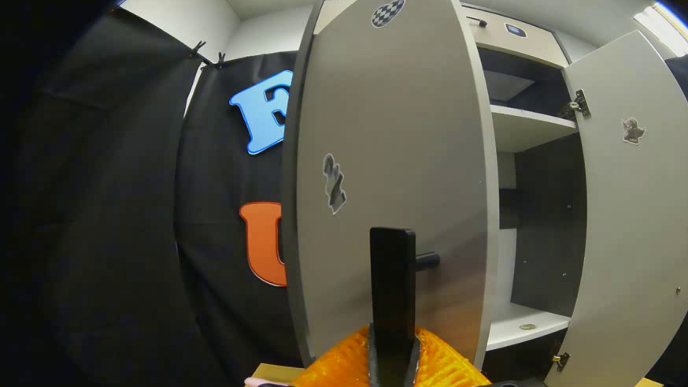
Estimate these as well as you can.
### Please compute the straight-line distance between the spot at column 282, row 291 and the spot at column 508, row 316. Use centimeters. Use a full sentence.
As the crow flies, the spot at column 282, row 291 to the spot at column 508, row 316 is 60.2 centimeters.

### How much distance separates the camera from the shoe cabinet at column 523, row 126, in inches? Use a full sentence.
The range from the camera to the shoe cabinet at column 523, row 126 is 13.2 inches.

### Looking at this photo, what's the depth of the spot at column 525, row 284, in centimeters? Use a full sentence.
The spot at column 525, row 284 is at a depth of 45.0 centimeters.

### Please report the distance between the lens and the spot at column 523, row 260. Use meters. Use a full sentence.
Measured from the camera, the spot at column 523, row 260 is 0.472 meters away.

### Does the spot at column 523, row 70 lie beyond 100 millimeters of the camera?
Yes

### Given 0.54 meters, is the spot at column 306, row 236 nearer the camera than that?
Yes

